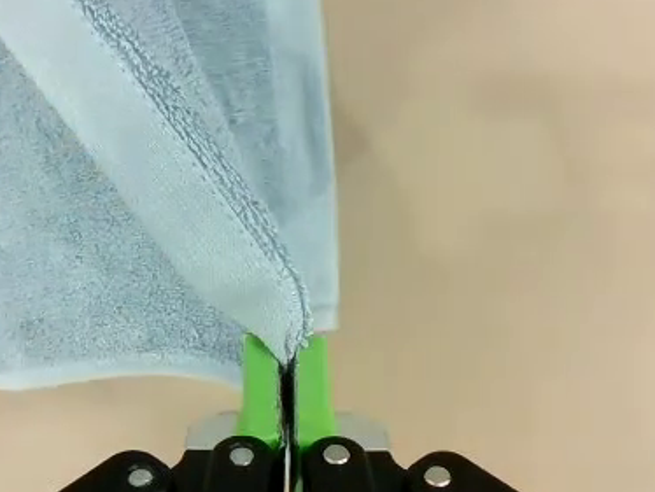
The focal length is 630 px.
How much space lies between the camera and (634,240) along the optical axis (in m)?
0.261

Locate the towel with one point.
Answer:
(111, 77)

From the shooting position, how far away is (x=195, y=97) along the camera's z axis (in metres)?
0.215

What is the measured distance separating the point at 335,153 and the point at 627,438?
0.732 ft

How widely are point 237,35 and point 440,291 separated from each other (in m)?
0.129

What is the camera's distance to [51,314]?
225 mm

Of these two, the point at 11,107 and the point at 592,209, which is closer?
the point at 11,107

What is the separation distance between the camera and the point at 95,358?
23.5 cm

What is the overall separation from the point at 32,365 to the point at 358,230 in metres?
0.146

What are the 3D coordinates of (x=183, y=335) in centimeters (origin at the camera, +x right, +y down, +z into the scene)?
(-5.5, 3.5, 23.6)

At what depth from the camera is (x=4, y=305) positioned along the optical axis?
225 mm

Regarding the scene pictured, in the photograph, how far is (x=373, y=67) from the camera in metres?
0.222

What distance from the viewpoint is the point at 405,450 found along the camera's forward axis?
28.4 centimetres

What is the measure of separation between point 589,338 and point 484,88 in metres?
0.129

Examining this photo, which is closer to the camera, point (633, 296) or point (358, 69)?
point (358, 69)

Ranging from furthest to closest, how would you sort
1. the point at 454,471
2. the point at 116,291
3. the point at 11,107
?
the point at 116,291, the point at 11,107, the point at 454,471

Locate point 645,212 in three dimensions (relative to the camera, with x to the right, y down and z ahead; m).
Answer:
(0.142, -0.013, 0.257)

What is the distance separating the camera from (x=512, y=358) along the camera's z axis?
27.3 cm
